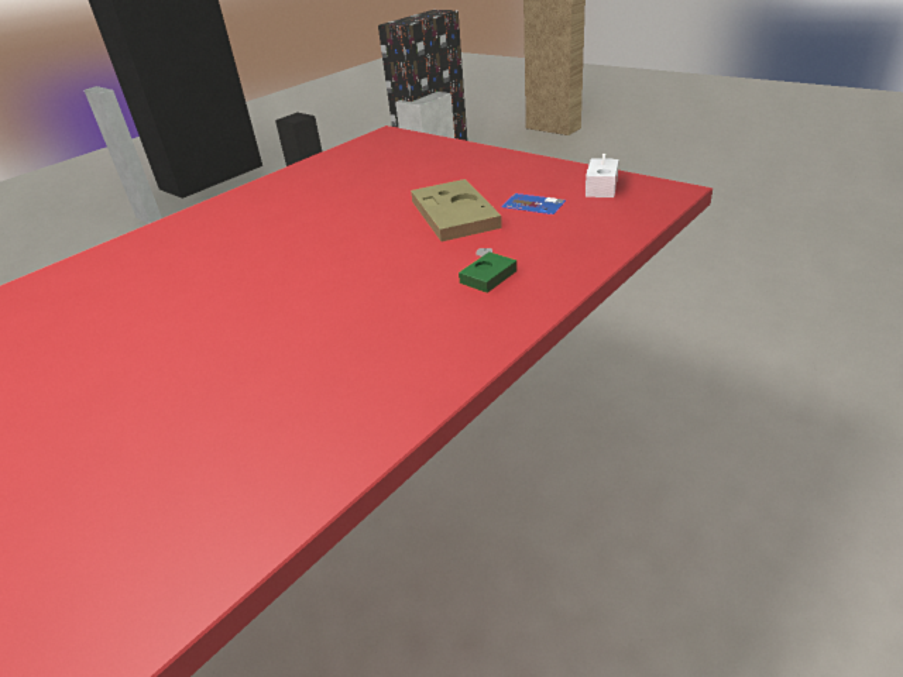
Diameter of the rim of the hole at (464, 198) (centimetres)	4.1
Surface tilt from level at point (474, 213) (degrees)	1
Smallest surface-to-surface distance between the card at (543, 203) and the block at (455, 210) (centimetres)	2.7
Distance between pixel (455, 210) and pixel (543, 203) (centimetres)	14.3
